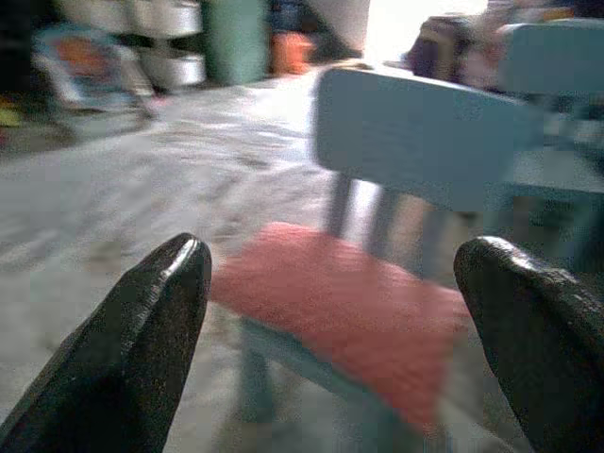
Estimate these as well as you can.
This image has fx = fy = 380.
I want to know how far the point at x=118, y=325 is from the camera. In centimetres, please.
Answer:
6.3 centimetres
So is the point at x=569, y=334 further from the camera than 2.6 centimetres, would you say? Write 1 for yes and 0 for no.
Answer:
1
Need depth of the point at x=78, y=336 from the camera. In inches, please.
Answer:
2.4 inches
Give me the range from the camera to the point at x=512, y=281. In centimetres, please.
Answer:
8.0 centimetres
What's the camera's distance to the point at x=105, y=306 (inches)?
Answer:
2.6 inches
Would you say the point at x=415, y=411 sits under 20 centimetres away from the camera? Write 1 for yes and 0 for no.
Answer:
0
